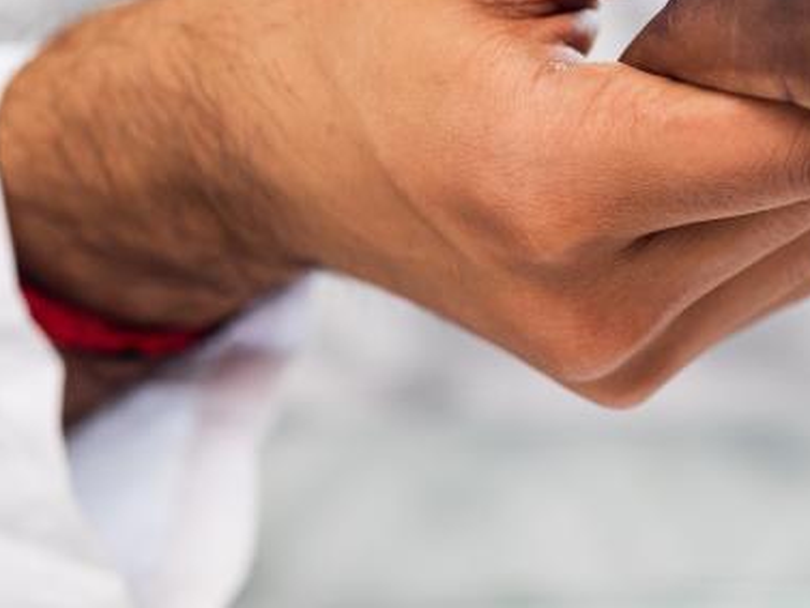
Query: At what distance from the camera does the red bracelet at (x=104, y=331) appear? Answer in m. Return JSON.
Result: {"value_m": 0.473}
